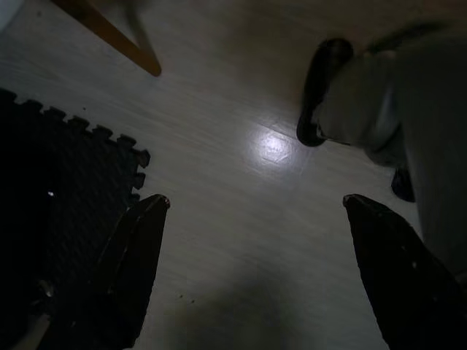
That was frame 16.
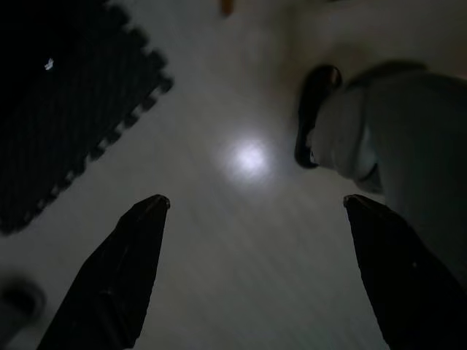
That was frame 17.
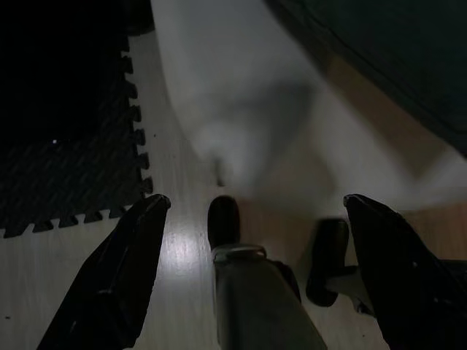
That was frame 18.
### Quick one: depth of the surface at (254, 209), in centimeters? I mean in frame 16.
It's 63.0 centimeters away.

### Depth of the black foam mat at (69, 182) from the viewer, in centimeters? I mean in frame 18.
The depth is 59.9 centimeters.

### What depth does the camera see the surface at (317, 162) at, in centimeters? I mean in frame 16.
That's 59.0 centimeters.

